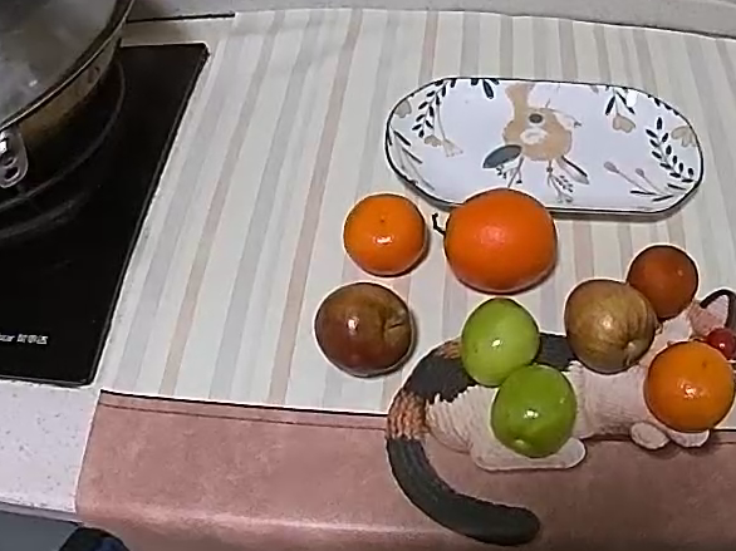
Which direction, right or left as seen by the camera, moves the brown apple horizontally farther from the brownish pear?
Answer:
Left
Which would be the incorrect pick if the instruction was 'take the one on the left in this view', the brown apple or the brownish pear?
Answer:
The brownish pear
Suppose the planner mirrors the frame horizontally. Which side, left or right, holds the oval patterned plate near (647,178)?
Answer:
Left
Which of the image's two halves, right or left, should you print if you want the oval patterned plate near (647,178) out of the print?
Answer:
Left
